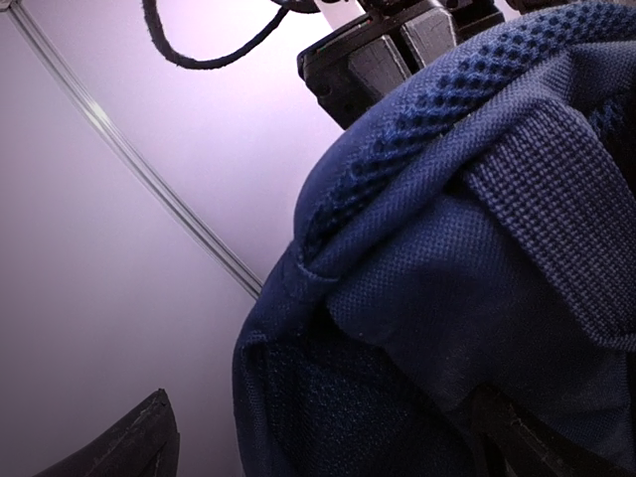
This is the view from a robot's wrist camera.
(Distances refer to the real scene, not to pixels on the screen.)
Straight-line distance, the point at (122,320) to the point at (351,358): 516 millimeters.
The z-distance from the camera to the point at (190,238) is 752 millimeters.
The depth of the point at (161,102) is 613 millimeters.
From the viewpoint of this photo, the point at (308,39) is 561 millimeters away.
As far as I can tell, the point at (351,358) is 90 millimeters from the camera.
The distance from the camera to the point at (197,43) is 553 millimeters.
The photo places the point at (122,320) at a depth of 484 millimeters.
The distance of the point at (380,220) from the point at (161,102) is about 684 millimeters.
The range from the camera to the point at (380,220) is 73 millimeters.
